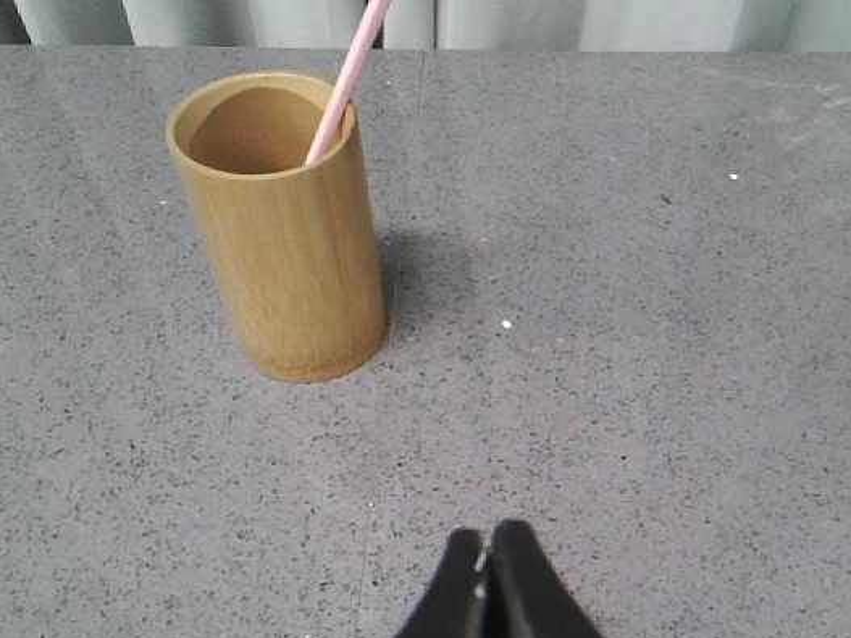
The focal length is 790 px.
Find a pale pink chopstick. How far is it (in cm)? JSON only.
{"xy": [331, 112], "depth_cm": 33.7}
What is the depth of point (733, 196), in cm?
51.4
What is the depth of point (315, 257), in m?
0.342
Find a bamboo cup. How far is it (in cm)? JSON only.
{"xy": [285, 225], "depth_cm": 32.6}
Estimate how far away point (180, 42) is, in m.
0.638
